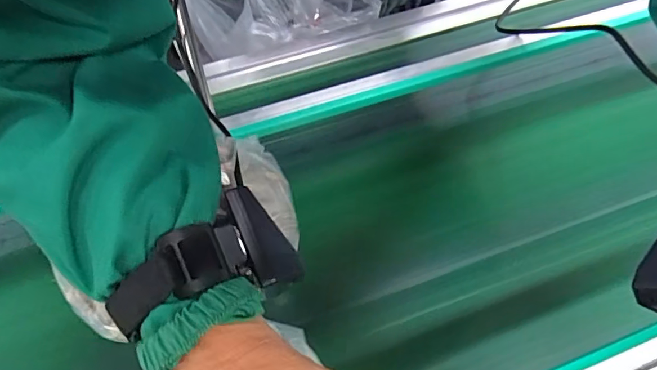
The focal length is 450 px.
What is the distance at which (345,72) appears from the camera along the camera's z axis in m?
0.526

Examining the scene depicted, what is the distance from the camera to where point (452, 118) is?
1.694 ft

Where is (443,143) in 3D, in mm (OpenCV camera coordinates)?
(129, -47, 510)

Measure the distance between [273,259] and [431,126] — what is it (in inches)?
11.98

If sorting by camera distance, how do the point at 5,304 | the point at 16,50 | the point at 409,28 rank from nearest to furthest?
the point at 16,50 < the point at 5,304 < the point at 409,28

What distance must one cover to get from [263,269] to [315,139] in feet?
0.804

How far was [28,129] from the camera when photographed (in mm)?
234

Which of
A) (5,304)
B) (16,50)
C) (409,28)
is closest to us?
(16,50)

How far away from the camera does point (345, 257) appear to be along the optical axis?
1.523 feet

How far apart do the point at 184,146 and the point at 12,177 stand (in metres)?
0.095

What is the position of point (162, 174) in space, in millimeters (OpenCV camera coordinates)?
(-101, -7, 275)

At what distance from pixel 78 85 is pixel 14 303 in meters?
0.289

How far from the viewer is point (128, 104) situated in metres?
0.263

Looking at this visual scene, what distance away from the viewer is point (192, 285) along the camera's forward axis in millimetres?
235

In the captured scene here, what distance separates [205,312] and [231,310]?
1.3 cm

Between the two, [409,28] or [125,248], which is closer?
[125,248]

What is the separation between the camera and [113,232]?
0.750ft

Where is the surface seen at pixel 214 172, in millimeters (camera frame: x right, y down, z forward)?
(-74, -9, 293)

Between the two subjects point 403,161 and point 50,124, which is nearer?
point 50,124

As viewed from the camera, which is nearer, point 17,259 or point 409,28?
point 17,259

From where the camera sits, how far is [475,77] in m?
0.526

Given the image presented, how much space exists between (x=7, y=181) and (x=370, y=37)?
416mm

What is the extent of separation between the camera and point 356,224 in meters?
0.474
